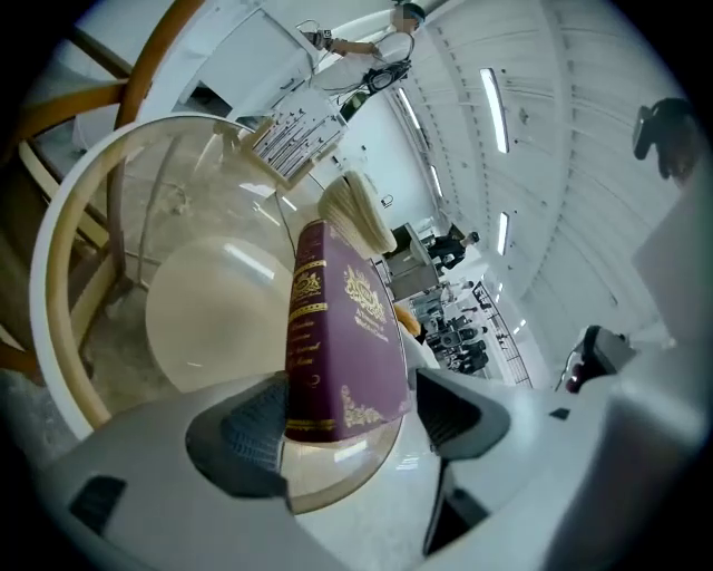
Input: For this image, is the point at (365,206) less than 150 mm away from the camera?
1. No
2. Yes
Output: 1
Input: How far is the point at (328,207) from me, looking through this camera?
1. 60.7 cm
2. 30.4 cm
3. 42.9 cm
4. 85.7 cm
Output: 2
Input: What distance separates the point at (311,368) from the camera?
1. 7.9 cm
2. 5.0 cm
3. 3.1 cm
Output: 1
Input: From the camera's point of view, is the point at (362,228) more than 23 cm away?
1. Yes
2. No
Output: 1
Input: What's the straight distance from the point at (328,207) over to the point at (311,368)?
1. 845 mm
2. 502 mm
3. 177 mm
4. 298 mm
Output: 4
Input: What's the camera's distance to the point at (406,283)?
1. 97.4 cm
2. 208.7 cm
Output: 2
